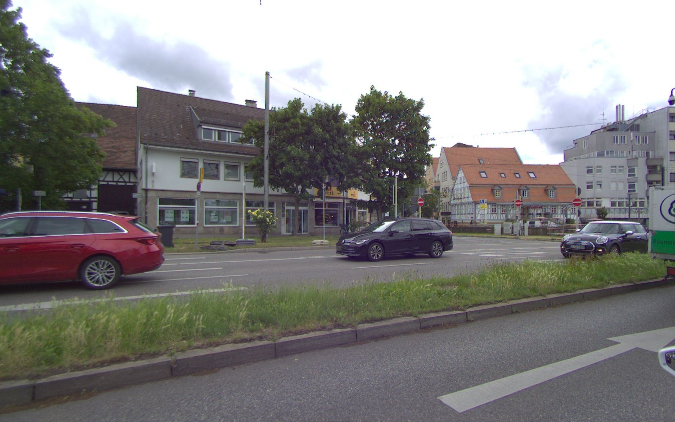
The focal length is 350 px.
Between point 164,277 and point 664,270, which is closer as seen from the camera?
point 664,270

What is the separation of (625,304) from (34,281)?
10499mm

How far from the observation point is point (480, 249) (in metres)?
15.3

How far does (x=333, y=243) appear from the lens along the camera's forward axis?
16625 mm

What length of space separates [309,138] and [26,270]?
19773 mm

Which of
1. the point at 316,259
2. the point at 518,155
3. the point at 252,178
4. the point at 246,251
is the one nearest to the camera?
the point at 316,259

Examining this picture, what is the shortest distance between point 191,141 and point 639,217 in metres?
27.0

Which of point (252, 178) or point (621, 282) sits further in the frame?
point (252, 178)

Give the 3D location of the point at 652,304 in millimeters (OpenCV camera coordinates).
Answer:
(5504, 1529, 6094)

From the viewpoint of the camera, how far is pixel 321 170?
79.6 feet

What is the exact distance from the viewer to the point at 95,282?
7.31 meters

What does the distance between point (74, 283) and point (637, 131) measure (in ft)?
293

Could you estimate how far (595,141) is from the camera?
6799cm

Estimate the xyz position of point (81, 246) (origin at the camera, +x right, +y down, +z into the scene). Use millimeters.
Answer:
(-4821, 593, 6454)

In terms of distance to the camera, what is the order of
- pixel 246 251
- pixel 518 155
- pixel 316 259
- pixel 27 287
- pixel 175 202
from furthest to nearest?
pixel 518 155, pixel 175 202, pixel 246 251, pixel 316 259, pixel 27 287

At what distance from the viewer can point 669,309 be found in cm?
575

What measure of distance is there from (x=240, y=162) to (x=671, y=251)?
27.7m

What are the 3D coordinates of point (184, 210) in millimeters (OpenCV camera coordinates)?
(-12207, -259, 27166)

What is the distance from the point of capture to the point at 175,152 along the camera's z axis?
26.5m

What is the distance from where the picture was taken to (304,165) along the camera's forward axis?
2418 cm

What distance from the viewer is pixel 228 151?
27.9m

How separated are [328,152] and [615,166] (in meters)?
69.7

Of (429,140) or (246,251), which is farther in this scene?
(429,140)
